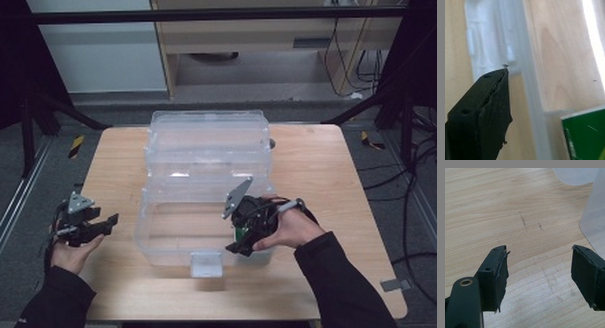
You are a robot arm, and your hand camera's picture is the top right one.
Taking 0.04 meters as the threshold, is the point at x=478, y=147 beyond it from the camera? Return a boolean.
true
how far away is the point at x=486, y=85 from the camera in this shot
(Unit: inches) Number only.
3.4
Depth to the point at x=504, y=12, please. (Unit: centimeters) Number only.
13.0
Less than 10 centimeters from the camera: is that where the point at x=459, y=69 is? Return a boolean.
false
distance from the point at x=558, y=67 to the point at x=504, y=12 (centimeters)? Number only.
10.4
